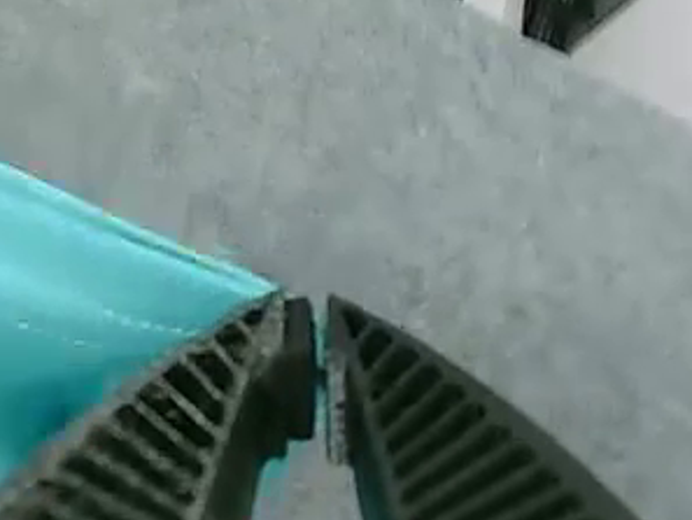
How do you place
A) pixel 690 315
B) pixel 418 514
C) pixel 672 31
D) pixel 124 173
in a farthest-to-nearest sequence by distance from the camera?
pixel 672 31
pixel 690 315
pixel 124 173
pixel 418 514

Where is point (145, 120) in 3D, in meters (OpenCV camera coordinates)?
(-0.074, -0.051, 0.389)

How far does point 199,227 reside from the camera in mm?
384

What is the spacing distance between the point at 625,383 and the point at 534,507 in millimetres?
349

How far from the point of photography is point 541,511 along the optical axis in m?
0.10

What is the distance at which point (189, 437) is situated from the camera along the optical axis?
0.11m

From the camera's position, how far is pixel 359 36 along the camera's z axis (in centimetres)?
43.3

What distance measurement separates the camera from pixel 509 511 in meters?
0.10

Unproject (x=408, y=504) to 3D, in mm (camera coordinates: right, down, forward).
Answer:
(6, 22, 99)

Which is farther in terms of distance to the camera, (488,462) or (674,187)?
(674,187)

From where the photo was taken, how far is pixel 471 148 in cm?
43.7

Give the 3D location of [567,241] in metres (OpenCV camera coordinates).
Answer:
(0.092, -0.008, 0.440)

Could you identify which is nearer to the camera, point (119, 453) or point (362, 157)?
point (119, 453)

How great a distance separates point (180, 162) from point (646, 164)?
0.689ft

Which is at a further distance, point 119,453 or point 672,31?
point 672,31

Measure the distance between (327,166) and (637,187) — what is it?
0.476 ft

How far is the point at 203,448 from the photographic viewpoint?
10.9cm

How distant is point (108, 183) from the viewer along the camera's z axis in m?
0.38

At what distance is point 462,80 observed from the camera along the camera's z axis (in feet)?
1.46

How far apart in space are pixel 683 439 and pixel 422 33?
0.20 meters

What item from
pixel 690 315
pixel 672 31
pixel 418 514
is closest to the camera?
pixel 418 514

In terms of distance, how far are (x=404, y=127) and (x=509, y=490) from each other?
33.8 centimetres

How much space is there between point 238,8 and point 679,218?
213 mm
